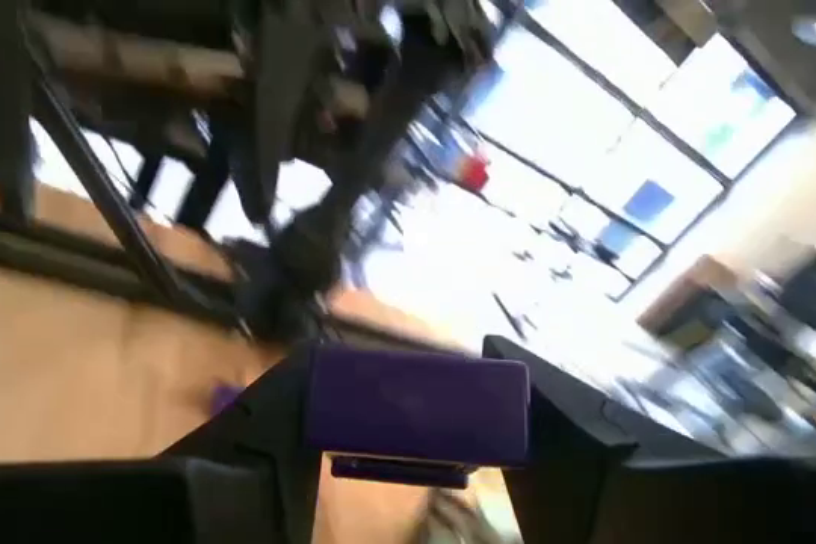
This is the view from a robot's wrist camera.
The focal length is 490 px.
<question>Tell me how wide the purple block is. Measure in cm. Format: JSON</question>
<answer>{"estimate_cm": 1.6}</answer>
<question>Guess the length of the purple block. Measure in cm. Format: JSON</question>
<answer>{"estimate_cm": 3.3}</answer>
